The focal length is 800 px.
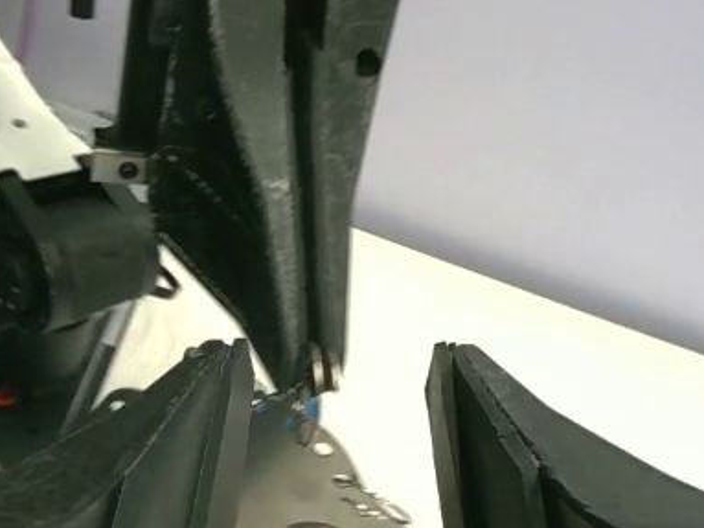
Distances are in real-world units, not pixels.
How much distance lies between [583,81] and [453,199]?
15.8 centimetres

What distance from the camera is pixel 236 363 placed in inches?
5.73

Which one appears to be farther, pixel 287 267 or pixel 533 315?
pixel 533 315

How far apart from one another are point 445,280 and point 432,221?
2.38 inches

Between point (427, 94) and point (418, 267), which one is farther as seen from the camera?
point (418, 267)

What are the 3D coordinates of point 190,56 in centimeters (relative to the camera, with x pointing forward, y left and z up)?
(20.1, 4.1, 5.2)

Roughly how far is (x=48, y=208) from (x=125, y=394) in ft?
0.520

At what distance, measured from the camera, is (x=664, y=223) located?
29.11 inches

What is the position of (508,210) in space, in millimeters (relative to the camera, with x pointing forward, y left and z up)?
(745, -146, 50)

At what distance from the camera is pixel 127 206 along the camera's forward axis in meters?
0.417

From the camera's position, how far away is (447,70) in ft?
2.164

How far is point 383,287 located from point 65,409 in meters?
0.299

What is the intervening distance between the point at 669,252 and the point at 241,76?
0.664 metres

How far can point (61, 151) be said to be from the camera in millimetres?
419

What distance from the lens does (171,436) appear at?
0.344 feet

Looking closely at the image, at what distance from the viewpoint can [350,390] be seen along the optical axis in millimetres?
586

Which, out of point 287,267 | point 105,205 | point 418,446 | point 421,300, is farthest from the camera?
point 421,300

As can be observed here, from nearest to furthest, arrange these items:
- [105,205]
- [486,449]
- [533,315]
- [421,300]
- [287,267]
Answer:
1. [486,449]
2. [287,267]
3. [105,205]
4. [421,300]
5. [533,315]

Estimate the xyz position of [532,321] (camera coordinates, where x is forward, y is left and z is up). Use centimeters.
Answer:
(74.1, -16.7, -5.3)

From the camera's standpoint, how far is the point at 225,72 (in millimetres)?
182

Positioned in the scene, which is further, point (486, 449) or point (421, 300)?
point (421, 300)

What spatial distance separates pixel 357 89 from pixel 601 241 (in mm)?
610

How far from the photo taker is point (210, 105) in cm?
20.8
